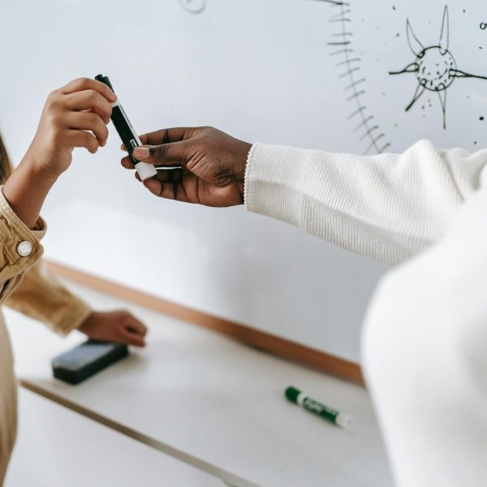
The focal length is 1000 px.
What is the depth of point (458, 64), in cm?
119.5
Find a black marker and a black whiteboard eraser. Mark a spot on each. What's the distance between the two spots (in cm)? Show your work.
Black marker: at (127, 134), depth ≈ 120.0 cm
Black whiteboard eraser: at (87, 359), depth ≈ 149.1 cm
Offset in the image plane ≈ 31.9 cm
Depth offset = 149.1 − 120.0 = 29.1 cm
Total distance = √(offset in the image plane² + depth offset²) = √(31.9² + 29.1²) = 43.2 cm
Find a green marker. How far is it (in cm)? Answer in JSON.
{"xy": [318, 407], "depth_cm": 137.6}
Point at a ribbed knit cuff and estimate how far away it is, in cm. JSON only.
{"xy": [275, 181], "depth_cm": 115.5}
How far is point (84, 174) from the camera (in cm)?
160.2
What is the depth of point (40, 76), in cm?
147.3
